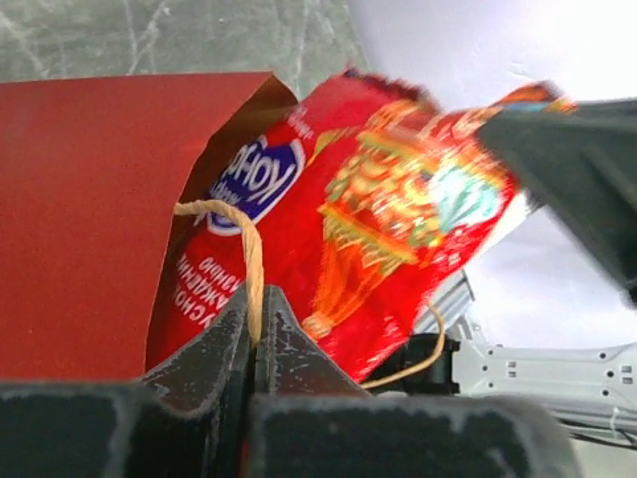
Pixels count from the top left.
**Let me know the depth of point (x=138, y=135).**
Roughly 25.1 centimetres.

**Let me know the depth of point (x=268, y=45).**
Roughly 68.1 centimetres.

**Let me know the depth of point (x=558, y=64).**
Roughly 71.1 centimetres.

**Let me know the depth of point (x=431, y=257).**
Roughly 18.9 centimetres.

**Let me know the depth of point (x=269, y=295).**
Roughly 13.0 centimetres.

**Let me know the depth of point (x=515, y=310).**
Roughly 89.9 centimetres.

